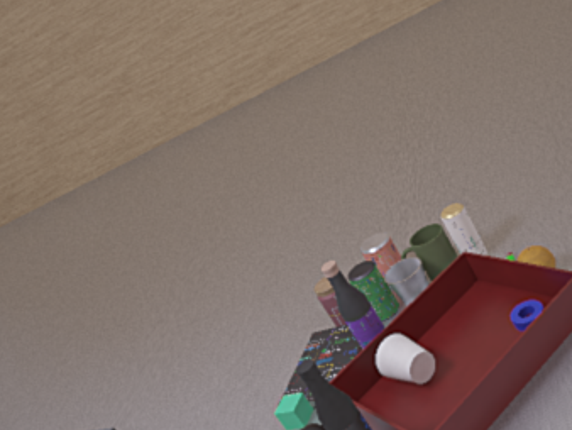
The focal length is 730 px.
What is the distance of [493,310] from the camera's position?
1351mm

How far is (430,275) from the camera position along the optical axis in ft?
5.087

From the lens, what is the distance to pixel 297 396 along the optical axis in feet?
4.584

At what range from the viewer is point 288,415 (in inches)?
54.25

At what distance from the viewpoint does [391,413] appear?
1269mm

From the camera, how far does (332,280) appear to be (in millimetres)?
1356

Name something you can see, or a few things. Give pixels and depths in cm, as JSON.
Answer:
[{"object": "mug", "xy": [432, 251], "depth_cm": 151.1}, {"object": "cup", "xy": [408, 285], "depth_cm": 148.1}]

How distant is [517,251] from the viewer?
147.9cm
